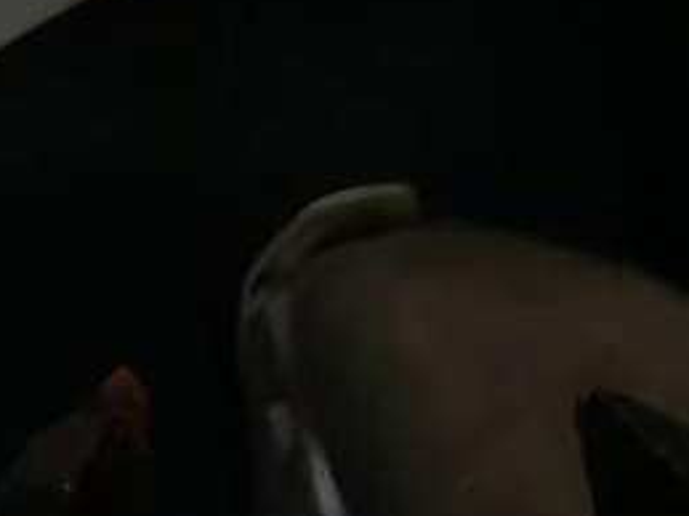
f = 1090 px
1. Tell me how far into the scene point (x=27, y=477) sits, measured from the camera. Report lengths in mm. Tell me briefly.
The depth of point (x=27, y=477) is 85mm.
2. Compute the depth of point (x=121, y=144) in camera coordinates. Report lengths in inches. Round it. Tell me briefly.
In this image, the depth of point (x=121, y=144) is roughly 22in.
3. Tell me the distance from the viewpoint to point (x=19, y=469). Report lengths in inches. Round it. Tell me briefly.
From where the picture was taken, point (x=19, y=469) is about 3in away.
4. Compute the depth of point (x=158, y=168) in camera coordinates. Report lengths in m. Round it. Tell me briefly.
Point (x=158, y=168) has a depth from the camera of 0.56m.
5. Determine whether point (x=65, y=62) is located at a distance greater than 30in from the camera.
nope
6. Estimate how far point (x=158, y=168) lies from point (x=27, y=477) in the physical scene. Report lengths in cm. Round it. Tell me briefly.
The Euclidean distance from point (x=27, y=477) to point (x=158, y=168) measures 49cm.
